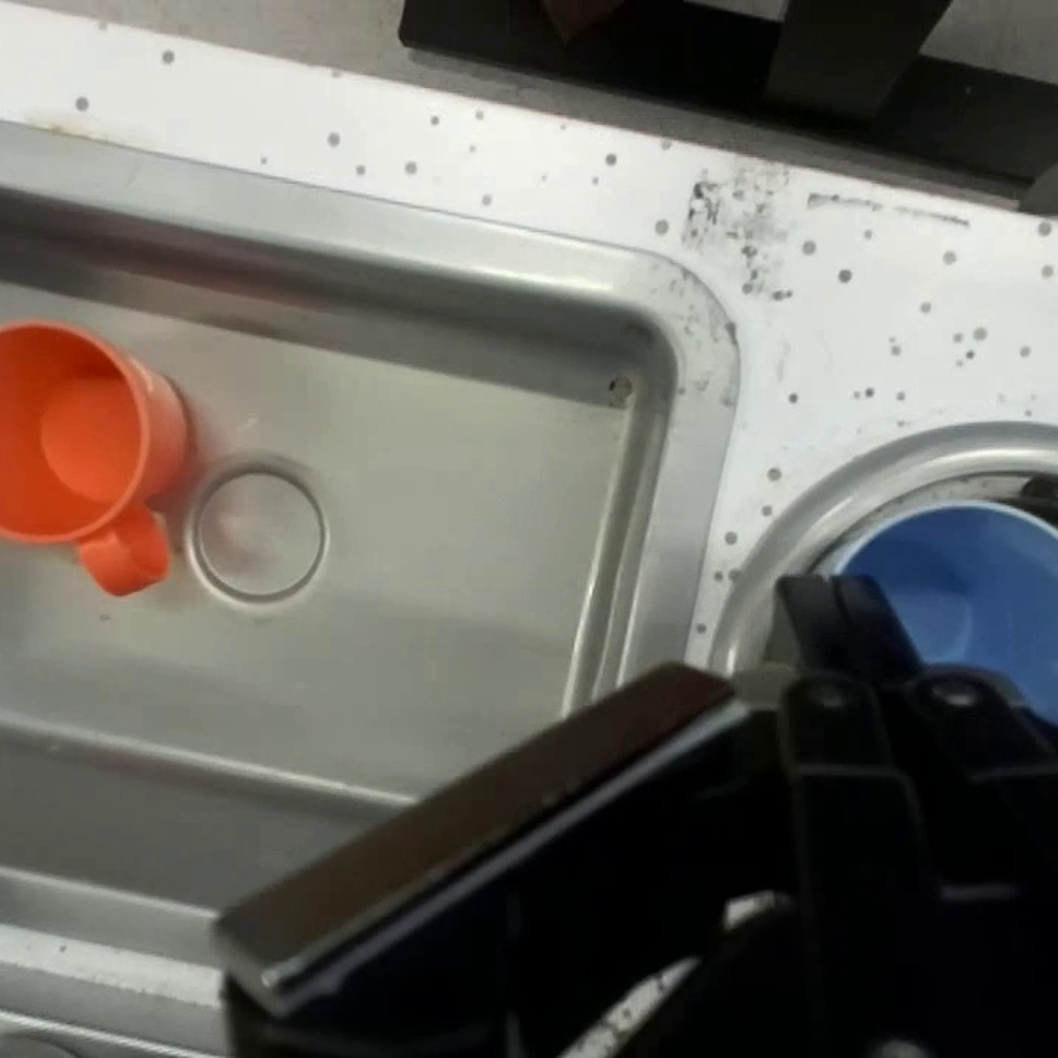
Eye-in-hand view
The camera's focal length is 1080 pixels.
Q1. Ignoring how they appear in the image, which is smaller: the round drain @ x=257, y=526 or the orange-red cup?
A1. round drain

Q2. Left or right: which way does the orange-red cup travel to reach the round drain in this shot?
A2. right

